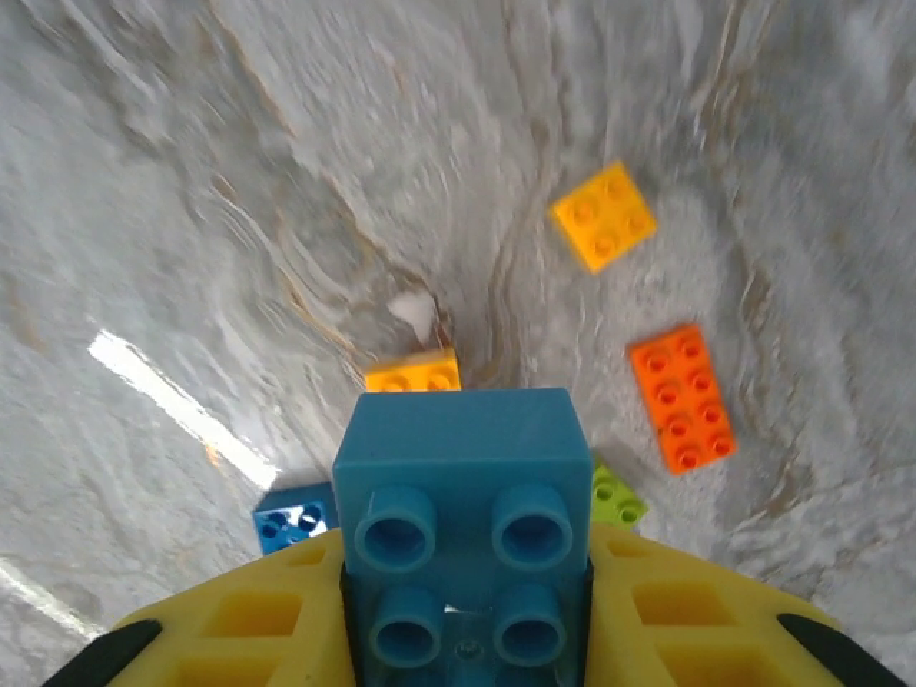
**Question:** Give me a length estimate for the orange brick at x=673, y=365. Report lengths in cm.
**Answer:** 6.3

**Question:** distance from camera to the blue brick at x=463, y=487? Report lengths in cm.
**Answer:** 7.2

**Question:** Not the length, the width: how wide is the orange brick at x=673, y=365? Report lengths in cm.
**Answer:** 3.3

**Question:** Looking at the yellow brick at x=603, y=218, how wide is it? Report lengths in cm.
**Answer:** 3.3

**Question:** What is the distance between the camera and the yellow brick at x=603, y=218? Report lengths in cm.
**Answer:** 22.1

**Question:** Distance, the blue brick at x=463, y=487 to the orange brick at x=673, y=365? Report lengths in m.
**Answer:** 0.196

